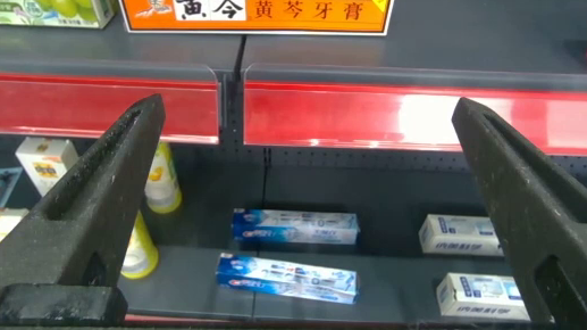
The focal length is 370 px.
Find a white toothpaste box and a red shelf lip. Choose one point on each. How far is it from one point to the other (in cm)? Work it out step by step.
White toothpaste box: pixel (454, 234), depth ≈ 57.9 cm
Red shelf lip: pixel (300, 114), depth ≈ 24.2 cm
Offset in the image plane ≈ 31.5 cm
Depth offset = 57.9 - 24.2 = 33.7 cm
Distance = √(offset in the image plane² + depth offset²) = √(31.5² + 33.7²) = 46.1 cm
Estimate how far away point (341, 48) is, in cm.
25.7
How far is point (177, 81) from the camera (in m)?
0.24
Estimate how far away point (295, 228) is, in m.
0.61
